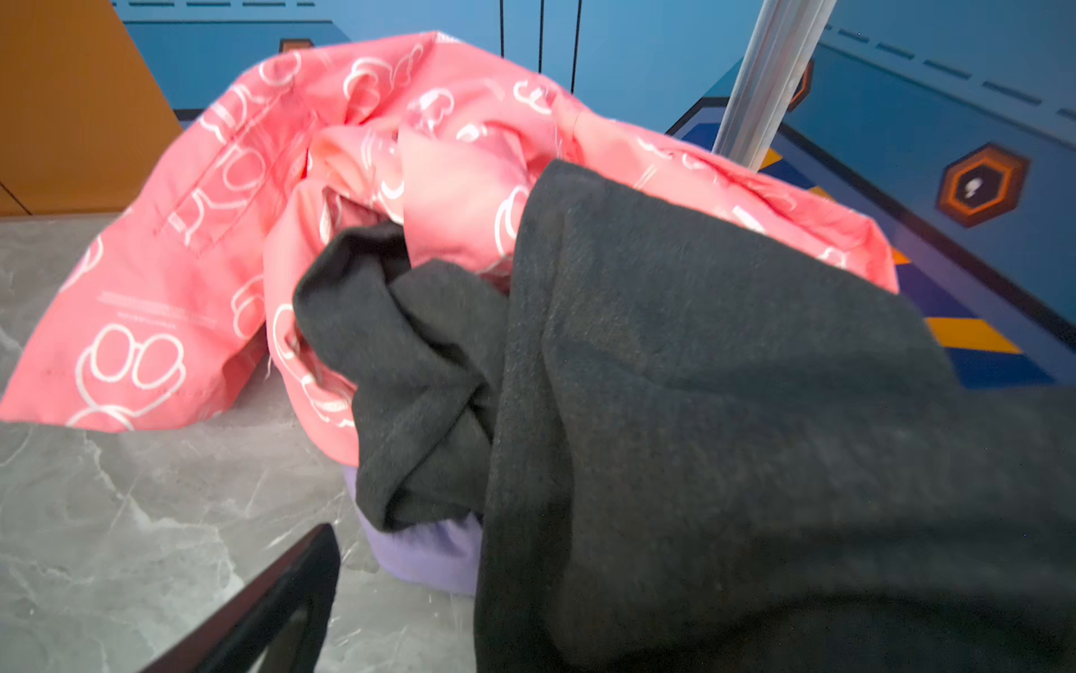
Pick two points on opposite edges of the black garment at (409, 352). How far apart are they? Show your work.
Physical span ≈ 13.0 cm
Edge pixels: (385, 224), (441, 519)
Span in pixels = √((441 − 385)² + (519 − 224)²) = 300 px
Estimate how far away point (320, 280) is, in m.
0.159
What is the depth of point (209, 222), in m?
0.200
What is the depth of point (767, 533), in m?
0.074
